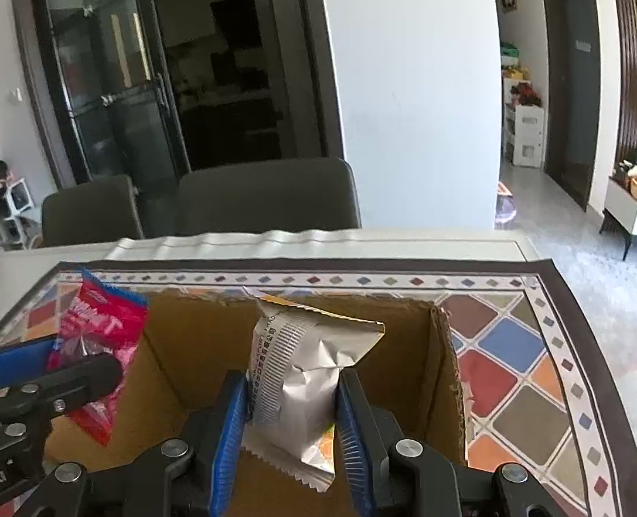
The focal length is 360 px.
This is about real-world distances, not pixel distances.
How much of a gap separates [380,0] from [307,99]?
1.676 feet

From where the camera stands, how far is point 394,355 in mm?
228

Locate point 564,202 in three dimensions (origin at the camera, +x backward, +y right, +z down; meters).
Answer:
(-2.291, 1.895, -0.455)

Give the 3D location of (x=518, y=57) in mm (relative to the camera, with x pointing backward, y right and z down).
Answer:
(-2912, 2101, -2102)

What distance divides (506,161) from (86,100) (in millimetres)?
3413

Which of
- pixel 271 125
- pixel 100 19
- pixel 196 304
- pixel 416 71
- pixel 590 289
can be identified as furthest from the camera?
pixel 271 125

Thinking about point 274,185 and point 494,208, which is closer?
point 274,185

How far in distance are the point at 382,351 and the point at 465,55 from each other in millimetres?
1191

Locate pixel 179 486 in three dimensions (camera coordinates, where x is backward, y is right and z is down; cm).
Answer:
(-6.2, -2.9, 4.9)

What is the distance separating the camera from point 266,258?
1.865 ft

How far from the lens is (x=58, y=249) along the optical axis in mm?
741

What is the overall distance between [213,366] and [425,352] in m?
0.160

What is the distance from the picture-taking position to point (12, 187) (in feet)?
4.859

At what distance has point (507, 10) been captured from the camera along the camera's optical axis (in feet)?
9.297

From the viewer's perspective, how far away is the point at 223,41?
2944 mm

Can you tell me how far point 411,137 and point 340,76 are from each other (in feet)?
1.074

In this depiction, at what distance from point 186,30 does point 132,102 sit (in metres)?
2.145

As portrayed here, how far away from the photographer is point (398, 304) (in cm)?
21.0

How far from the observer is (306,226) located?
2.146ft

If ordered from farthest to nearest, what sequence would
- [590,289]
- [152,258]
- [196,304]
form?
[590,289] → [152,258] → [196,304]

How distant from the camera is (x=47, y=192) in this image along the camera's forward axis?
1.604 meters

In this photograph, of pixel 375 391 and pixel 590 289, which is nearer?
pixel 375 391

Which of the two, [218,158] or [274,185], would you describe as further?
[218,158]
